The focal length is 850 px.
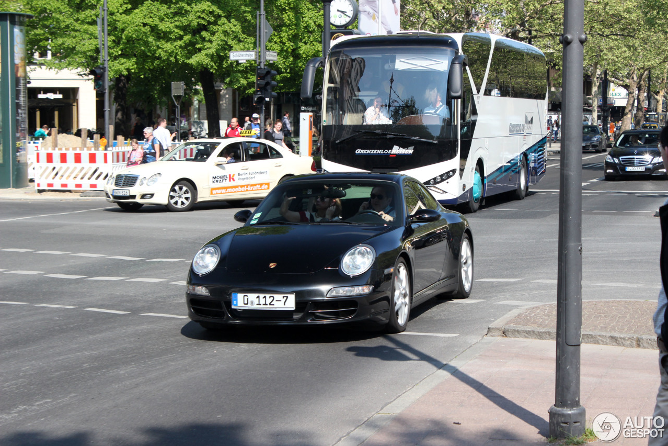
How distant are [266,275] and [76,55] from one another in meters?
31.9

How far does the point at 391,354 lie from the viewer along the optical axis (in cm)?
667

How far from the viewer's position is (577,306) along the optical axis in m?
4.39

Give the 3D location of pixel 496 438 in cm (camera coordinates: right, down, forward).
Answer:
(85, 113, 445)

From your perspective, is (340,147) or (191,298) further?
(340,147)

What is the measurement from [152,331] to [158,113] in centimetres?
5655

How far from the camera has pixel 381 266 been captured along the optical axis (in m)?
7.01

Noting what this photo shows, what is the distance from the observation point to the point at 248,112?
64.1 metres

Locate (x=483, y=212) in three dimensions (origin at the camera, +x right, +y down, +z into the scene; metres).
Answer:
(3.37, -0.23, 19.05)

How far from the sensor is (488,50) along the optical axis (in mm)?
19405

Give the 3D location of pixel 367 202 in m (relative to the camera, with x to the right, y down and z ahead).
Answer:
(0.31, -0.19, 7.94)

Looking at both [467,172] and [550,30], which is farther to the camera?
[550,30]

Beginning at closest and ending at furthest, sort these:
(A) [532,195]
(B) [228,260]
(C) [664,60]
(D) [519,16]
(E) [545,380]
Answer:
1. (E) [545,380]
2. (B) [228,260]
3. (A) [532,195]
4. (D) [519,16]
5. (C) [664,60]

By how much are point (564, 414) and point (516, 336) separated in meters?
2.63

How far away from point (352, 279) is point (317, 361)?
760 millimetres

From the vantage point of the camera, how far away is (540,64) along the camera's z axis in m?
24.8

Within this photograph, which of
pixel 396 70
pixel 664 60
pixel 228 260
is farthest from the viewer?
pixel 664 60

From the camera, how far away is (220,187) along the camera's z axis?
1967 cm

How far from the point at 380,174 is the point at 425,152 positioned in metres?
9.18

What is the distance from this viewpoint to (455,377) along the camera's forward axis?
5723 millimetres

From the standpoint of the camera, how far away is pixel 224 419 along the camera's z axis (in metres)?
5.03

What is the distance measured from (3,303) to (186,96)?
4270 cm

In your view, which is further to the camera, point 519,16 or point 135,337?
point 519,16
